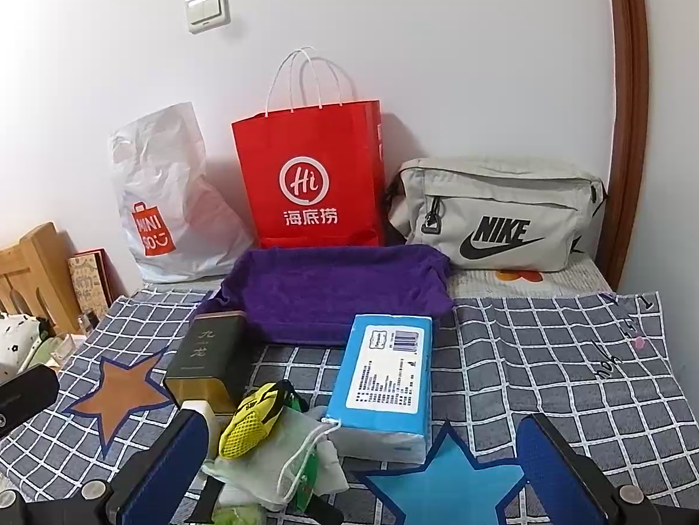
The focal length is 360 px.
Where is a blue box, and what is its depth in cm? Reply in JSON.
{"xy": [379, 401], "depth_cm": 31.5}
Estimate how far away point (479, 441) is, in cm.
32.9
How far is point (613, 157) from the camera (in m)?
0.561
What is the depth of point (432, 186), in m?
0.552
